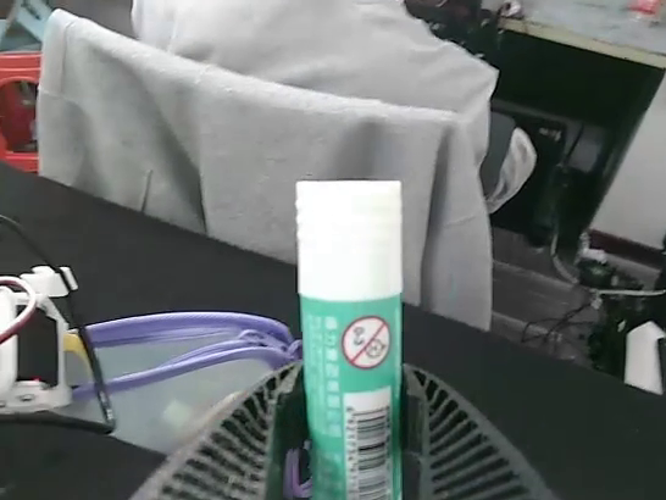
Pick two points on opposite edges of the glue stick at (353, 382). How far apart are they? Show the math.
Real size ~ 2.2 cm
Edges: (304, 382), (401, 382)
Size in the image = 401 - 304 = 97 px
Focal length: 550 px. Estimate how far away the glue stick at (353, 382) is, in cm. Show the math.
Distance = focal length * real size / size in the image = 550 * 2.2 / 97 = 12.5 cm
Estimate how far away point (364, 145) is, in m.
0.55
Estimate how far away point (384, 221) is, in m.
0.12
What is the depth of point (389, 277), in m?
0.12
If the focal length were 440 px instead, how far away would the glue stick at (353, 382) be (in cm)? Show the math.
Distance = focal length * real size / size in the image = 440 * 2.2 / 97 = 10.0 cm
